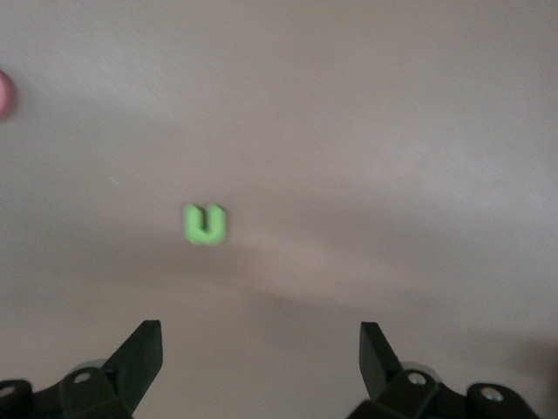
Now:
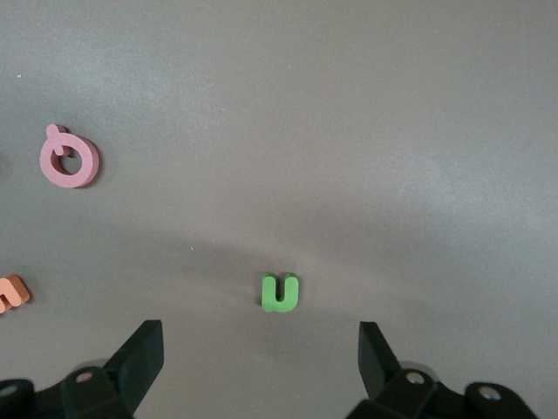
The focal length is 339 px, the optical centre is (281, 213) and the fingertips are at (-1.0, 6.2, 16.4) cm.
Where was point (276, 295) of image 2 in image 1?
[202, 227]
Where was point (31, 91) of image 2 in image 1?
out of view
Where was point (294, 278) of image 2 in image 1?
[220, 209]
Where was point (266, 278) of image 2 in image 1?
[191, 209]
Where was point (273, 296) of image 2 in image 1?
[199, 227]
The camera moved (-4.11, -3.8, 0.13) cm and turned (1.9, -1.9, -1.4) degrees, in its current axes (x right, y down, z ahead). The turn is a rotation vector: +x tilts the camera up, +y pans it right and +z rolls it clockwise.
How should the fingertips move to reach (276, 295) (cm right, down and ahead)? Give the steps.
Match in image 1: (202, 227)
Lens distortion: small
Without the rotation = (202, 227) rotated by (-1.9, 1.9, 1.4) degrees = (213, 236)
Parallax in x = 213 - 276 = -63 px
Pixels from centre = 213 - 281 = -68 px
Depth = (focal length * move right - pixels from centre * move ahead) / parallax = (339 * (-4.11) - (-68) * 0.13) / (-63) = (-1393.29 - (-8.84)) / (-63) = -1384.45 / (-63) = 22.0 cm
Right of the camera = (x - centre x) * depth / focal length = (276 - 281) * 22.0 / 339 = -0.3 cm
Down from the camera = (y - centre y) * depth / focal length = (295 - 213) * 22.0 / 339 = 5.3 cm
Offset = (right, down, depth) - fingertips = (-0.3, 5.3, 22.0) - (-1.0, 6.2, 16.4) = (0.7, -0.9, 5.6) cm
Between the fingers? no
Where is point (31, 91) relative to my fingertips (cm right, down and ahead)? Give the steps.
Match in image 1: out of view, so can't triangulate
Estimated depth: about 20.3 cm
Right of the camera: about -15.1 cm
Down from the camera: about -7.4 cm
Offset = (right, down, depth) - fingertips = (-15.1, -7.4, 20.3) - (-1.0, 6.2, 16.4) = (-14.1, -13.6, 3.9) cm
Between the fingers? no
